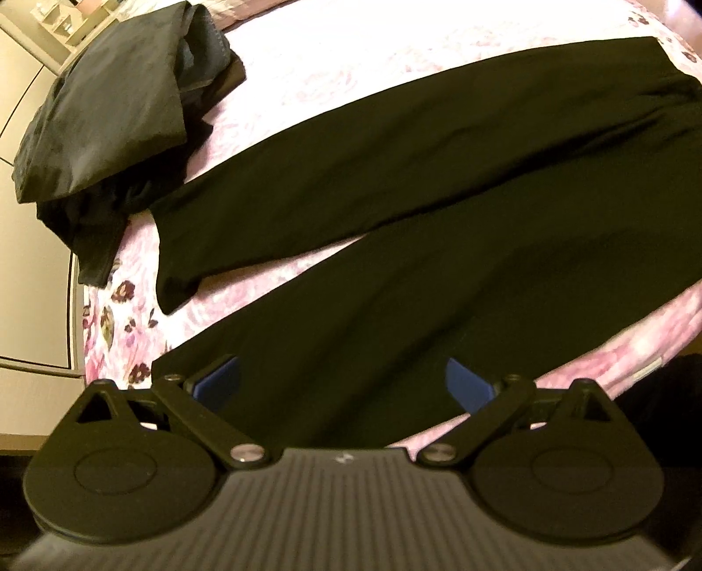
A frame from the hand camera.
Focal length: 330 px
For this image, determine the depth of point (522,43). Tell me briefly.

Depth: 379 mm.

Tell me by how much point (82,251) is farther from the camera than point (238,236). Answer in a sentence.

My estimate is 94 mm.

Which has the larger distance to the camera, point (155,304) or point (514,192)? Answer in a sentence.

Point (155,304) is more distant.

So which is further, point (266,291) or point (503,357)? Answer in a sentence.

Point (266,291) is deeper.

